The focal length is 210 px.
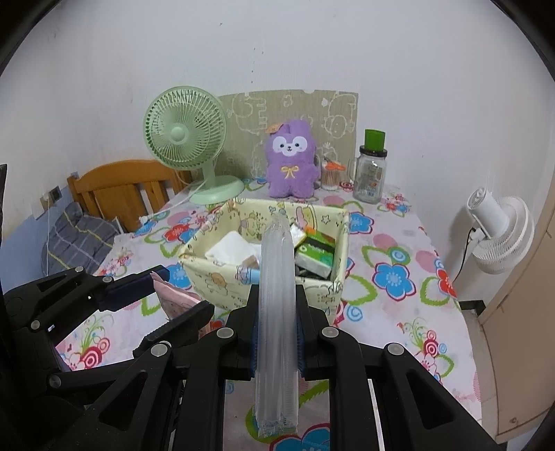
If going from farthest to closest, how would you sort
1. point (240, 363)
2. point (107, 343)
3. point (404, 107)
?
point (404, 107), point (107, 343), point (240, 363)

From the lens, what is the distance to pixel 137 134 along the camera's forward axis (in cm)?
63.2

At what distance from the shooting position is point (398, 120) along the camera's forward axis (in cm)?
47.4

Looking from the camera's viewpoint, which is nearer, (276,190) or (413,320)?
(413,320)

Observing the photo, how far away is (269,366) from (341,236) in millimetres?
225

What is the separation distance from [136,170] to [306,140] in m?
0.66

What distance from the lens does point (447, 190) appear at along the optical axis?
1.784ft

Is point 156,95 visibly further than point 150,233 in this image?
Yes

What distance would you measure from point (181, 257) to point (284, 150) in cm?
39.5

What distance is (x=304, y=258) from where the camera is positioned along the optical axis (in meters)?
0.27

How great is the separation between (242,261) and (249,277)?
81 mm

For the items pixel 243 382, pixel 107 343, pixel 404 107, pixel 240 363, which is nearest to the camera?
pixel 240 363

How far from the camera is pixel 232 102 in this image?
538mm

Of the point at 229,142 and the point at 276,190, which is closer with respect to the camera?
the point at 276,190

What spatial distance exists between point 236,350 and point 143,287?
0.293ft

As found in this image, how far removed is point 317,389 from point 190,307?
0.17 meters

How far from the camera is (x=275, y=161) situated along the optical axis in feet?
1.72

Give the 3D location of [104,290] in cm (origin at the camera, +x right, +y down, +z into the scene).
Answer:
(-10.5, 3.2, 9.7)

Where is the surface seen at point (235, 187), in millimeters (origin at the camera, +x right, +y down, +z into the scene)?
(-116, -141, 589)

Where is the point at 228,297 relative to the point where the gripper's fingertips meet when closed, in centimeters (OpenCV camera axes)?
(-5.9, 3.8, 12.2)

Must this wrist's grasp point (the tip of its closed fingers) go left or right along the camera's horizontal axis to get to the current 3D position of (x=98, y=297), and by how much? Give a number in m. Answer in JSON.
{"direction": "left", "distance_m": 0.108}

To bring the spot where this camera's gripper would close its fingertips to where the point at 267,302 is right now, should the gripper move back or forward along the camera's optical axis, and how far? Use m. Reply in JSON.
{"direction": "back", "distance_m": 0.036}

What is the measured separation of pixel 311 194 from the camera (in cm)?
53.9

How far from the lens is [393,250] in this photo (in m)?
0.36

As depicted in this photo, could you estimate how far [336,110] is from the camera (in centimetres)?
50.4

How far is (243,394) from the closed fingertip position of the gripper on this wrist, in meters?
0.16

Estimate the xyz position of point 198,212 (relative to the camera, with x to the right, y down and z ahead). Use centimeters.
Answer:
(-19.7, -6.5, 52.2)
